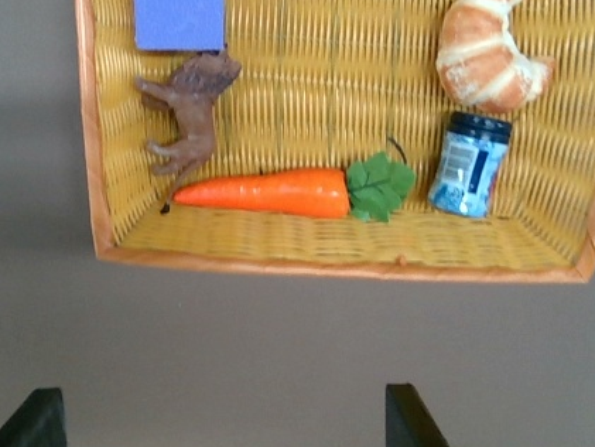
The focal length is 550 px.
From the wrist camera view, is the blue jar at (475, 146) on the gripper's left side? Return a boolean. false
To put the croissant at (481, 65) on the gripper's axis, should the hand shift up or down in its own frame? up
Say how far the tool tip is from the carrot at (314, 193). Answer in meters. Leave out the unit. 0.283
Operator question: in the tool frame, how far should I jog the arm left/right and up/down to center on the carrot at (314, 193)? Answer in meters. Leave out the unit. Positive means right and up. 0.054, 0.029
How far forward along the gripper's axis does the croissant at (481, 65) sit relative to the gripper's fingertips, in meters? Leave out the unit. 0.251
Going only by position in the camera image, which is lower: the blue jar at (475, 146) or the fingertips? the fingertips
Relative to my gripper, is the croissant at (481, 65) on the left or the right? right
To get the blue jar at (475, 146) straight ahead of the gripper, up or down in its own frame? up
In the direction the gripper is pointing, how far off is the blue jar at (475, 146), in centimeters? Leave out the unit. 26.2
